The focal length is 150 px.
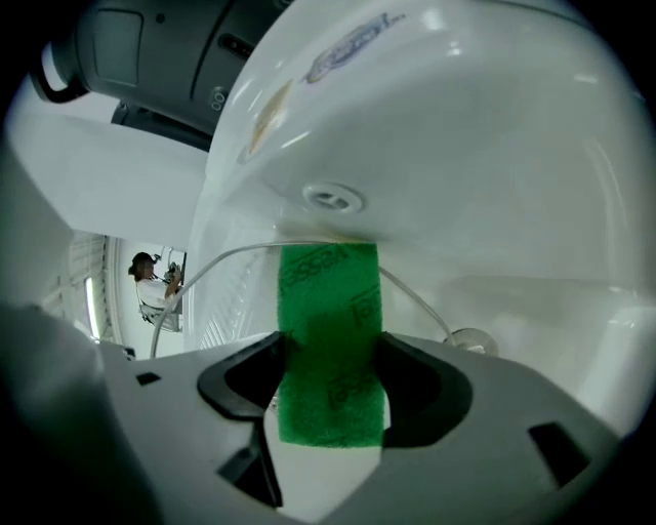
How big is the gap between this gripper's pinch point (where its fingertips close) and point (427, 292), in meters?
0.105

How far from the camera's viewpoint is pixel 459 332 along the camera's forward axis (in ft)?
0.372

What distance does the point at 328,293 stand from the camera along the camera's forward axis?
9.6cm

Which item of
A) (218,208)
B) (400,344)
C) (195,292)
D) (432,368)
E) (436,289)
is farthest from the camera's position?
(195,292)

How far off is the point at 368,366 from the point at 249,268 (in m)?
0.160

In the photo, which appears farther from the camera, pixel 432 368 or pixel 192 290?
pixel 192 290

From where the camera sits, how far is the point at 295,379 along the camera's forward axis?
0.288 feet

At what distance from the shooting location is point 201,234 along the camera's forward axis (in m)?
0.238

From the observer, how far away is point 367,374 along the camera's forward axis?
3.42 inches

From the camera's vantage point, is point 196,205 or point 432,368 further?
point 196,205

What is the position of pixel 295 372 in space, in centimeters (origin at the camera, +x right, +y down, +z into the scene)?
(-2.1, 7.7, 8.9)

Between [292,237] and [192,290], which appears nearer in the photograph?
[292,237]

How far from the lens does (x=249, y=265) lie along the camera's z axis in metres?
0.175

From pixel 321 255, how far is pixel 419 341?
0.269 feet

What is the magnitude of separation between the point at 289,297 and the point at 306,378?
0.185 feet

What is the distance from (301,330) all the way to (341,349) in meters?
0.028

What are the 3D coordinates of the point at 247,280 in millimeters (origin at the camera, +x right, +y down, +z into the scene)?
(-97, 27, 175)

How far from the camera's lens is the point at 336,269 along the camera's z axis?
0.099 metres

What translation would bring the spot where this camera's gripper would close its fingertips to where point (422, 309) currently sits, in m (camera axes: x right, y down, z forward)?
(0.098, -0.004, 0.024)

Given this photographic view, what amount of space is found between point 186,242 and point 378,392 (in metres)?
0.432

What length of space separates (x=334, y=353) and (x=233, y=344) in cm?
6.2

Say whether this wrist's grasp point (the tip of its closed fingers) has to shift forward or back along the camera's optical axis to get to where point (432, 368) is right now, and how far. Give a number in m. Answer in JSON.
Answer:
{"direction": "back", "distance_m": 0.053}

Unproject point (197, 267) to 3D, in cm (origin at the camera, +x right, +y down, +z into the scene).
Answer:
(-24.9, 1.7, 24.4)

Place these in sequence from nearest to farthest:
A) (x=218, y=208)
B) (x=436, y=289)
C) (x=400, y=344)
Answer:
(x=400, y=344)
(x=436, y=289)
(x=218, y=208)

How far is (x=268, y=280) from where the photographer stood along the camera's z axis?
0.514ft

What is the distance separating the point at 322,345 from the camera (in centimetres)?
9.2

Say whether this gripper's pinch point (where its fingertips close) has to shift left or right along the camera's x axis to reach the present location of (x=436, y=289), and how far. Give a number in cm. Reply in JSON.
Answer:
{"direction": "right", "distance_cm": 10.7}
